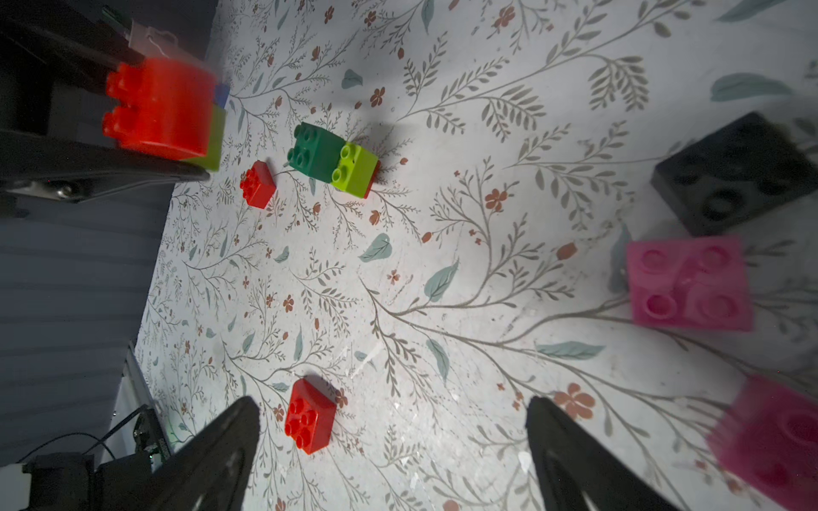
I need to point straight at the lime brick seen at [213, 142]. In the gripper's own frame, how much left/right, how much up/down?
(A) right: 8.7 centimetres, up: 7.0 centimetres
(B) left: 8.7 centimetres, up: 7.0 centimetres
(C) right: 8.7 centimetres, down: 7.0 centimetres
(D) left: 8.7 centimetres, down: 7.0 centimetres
B
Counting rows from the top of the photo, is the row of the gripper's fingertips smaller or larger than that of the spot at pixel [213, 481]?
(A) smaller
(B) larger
A
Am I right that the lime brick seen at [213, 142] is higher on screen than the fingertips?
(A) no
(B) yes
B
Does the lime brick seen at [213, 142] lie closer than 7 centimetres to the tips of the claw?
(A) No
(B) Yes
A
